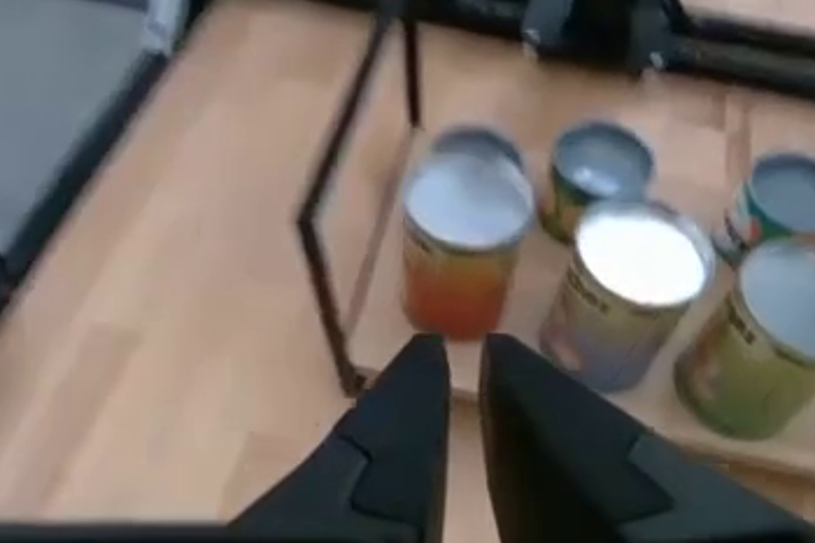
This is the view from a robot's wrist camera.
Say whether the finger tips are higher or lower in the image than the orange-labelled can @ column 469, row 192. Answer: lower
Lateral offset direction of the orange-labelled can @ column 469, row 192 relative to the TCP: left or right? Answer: right
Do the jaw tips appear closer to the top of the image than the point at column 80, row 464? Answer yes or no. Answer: yes
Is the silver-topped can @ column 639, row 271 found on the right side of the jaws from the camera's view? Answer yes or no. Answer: yes
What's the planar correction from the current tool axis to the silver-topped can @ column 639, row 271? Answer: right 4.2 in, down 3.2 in
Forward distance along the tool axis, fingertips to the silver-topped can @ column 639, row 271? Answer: around 9.6 in
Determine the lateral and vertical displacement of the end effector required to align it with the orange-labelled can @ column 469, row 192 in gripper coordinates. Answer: right 1.0 in, down 2.1 in
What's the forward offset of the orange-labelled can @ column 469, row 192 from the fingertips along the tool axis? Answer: around 11.0 in
